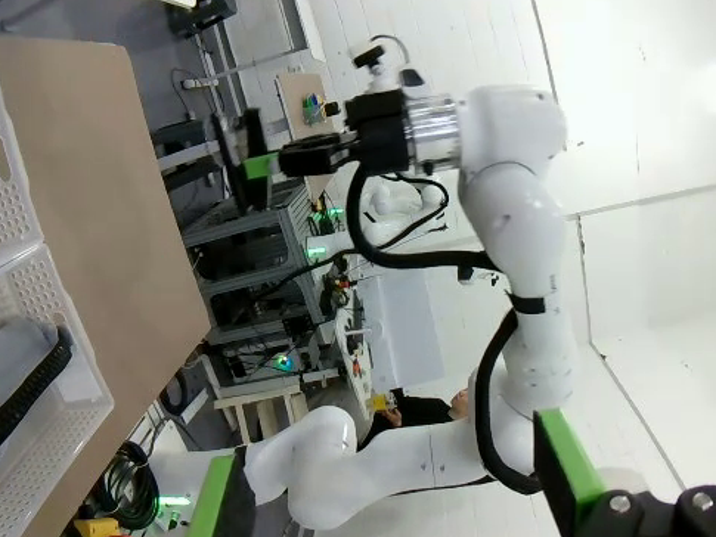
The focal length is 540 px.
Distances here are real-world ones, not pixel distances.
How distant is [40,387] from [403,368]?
242.8 centimetres

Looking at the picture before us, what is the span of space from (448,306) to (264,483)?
3.249 meters

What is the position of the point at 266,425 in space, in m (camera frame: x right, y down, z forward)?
(-0.572, 0.969, 3.195)

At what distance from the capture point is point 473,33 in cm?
333.4

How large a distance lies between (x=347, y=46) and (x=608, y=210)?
7.214ft

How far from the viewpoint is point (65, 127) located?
0.703m

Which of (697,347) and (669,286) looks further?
(669,286)

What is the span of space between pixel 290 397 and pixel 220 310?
630 mm

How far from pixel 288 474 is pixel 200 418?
1.944 m

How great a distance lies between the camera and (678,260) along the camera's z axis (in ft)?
11.957

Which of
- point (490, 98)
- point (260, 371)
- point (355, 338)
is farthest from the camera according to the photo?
point (260, 371)

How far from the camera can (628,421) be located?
300.8 centimetres

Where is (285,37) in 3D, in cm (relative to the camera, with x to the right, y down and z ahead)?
(-50.0, -158.0, 342.1)

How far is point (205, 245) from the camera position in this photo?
113.01 inches

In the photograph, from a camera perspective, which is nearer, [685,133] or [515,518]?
[515,518]

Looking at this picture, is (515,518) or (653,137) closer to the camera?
(515,518)

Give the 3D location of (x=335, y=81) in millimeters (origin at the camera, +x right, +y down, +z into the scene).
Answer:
(-160, -1307, 3602)

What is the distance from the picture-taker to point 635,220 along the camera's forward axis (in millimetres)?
3601

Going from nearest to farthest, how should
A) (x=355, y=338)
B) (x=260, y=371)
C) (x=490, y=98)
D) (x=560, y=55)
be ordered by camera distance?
(x=490, y=98)
(x=355, y=338)
(x=260, y=371)
(x=560, y=55)

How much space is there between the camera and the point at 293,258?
2.560 metres

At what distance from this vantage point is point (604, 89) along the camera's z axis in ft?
10.882

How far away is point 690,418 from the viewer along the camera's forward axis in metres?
2.780

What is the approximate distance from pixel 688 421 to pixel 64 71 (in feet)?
11.357
